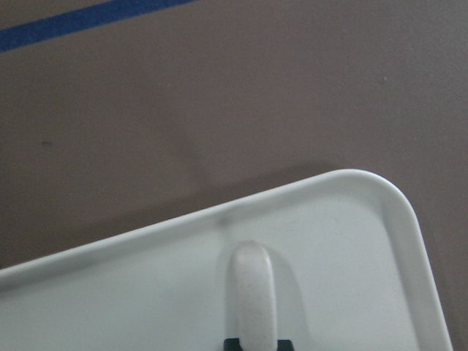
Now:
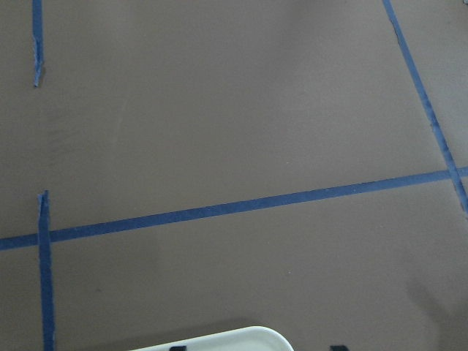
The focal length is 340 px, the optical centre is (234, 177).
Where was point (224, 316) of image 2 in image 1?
[280, 163]
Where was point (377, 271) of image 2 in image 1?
out of view
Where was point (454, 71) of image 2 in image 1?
out of view
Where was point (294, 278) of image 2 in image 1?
[394, 87]
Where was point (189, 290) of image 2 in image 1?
[213, 128]
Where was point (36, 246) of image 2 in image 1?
out of view
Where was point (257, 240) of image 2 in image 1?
[322, 27]
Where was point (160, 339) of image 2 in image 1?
[178, 212]
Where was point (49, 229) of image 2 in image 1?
out of view
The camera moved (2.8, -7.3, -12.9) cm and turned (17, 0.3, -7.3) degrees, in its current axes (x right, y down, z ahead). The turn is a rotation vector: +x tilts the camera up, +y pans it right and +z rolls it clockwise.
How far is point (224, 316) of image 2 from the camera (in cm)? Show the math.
Match in image 1: (280, 163)
Lens distortion: small
Corrected for the turn = (280, 163) rotated by (-17, -0.3, 7.3) degrees = (275, 272)
Disparity in x = 275 − 224 = 51 px
Pixels from centre = 275 − 234 = 41 px
Depth = (focal length × move right − pixels from centre × move ahead) / disparity = (340 × 2.8 − 41 × (-12.9)) / 51 = (952 − (-528.9)) / 51 = 1480.9 / 51 = 29.0 cm
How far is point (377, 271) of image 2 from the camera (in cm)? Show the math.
Match in image 1: out of view, so can't triangulate
Depth ≈ 31.5 cm
